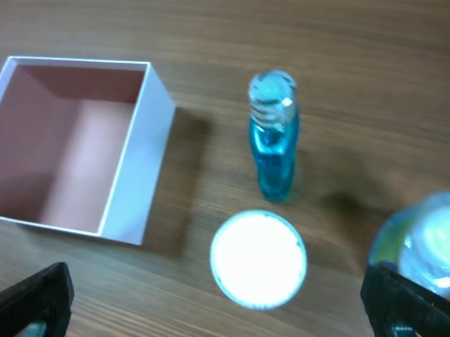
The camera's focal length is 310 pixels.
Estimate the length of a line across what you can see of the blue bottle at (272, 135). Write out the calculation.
Actual size ≈ 3.7 cm
Endpoints: (249, 136), (297, 135)
Size in pixels = sqrt((297 - 249)^2 + (136 - 135)^2) = 48 px
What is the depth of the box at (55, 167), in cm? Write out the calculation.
Actual size ≈ 21.5 cm
Endpoints: (43, 227), (77, 59)
Size in pixels = sqrt((77 - 43)^2 + (227 - 59)^2) = 171 px
Distance = focal length * actual size / size in pixels = 310 * 21.5 / 171 = 39.0 cm
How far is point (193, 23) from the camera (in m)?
0.461
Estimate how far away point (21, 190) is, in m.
0.402
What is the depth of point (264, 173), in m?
0.274
